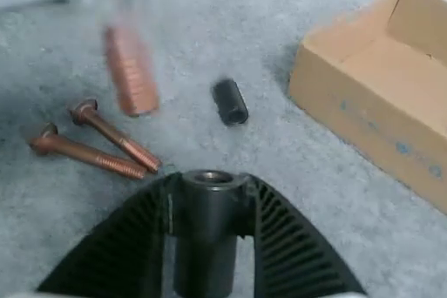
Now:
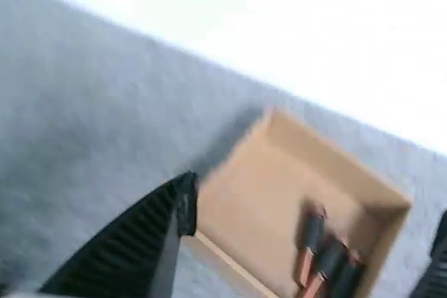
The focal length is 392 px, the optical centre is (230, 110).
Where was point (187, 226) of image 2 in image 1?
on the gripper
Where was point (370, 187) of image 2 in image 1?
out of view
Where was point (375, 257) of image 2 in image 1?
out of view
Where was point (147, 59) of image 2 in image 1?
out of view
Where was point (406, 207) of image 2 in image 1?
out of view
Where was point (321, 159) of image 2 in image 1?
out of view
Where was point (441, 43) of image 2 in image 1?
out of view
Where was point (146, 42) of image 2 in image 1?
out of view
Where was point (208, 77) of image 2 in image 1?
out of view
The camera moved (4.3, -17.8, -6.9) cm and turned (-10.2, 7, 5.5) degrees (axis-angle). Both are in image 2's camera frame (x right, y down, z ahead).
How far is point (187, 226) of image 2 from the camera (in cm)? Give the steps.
Same point in image 1: it moves with the camera, so can't triangulate
Depth ≈ 11.6 cm
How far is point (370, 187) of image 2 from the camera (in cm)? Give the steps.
Same point in image 1: out of view, so can't triangulate
Depth ≈ 38.7 cm
